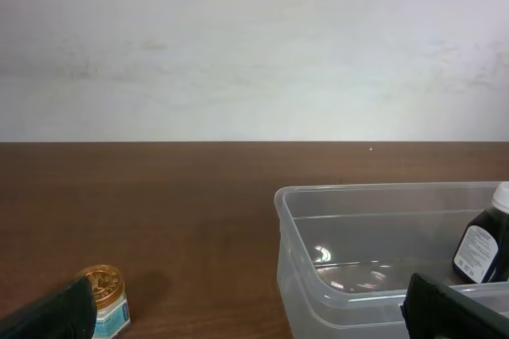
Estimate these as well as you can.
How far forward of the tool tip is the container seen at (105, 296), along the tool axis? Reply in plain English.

That'd be 10.5 cm.

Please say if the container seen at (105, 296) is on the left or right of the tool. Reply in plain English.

The container seen at (105, 296)? left.

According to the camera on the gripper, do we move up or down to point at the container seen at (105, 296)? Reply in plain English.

Down from the camera's view.

